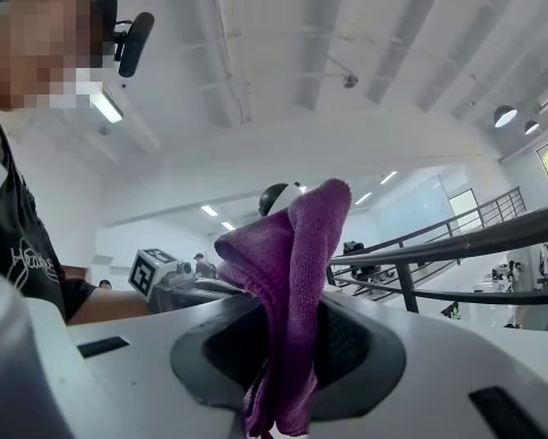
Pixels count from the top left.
Query: depth of the spot at 330,85
a) 2.49 m
b) 1.55 m
c) 4.03 m
Result: a)
Query: depth of the spot at 152,204
a) 2.81 m
b) 1.54 m
Result: a)
Query: Which one is more in the foreground, the spot at 448,246 or the spot at 173,126?
a) the spot at 173,126
b) the spot at 448,246
Result: b)
Query: how far away is the spot at 160,169 from the camera in this shot
a) 0.66 m
b) 1.38 m
c) 0.32 m
d) 2.88 m
Result: d)
Query: How far back from the lens is the spot at 370,167?
a) 1.36 m
b) 0.63 m
c) 2.94 m
d) 0.29 m
Result: c)
Query: From the camera, how far is the spot at 174,134?
a) 2.79 m
b) 4.13 m
c) 1.28 m
d) 1.89 m
Result: a)
